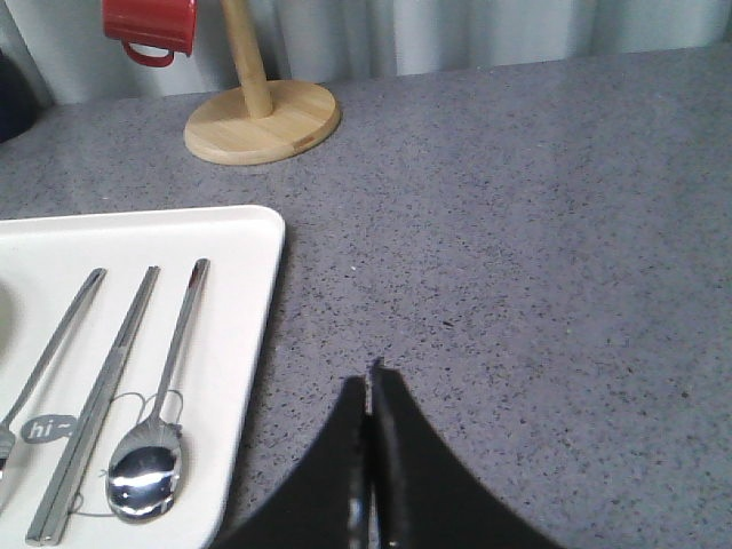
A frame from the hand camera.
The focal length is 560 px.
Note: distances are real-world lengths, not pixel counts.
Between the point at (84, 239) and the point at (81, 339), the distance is 4.2 inches.
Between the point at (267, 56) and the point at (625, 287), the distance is 17.1 inches.
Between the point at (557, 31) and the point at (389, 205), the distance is 11.5 inches.
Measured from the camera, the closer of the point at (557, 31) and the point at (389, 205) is the point at (389, 205).
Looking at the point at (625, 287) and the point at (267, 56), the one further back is the point at (267, 56).
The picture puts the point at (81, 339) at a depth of 14.1 inches.
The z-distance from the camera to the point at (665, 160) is 17.2 inches.
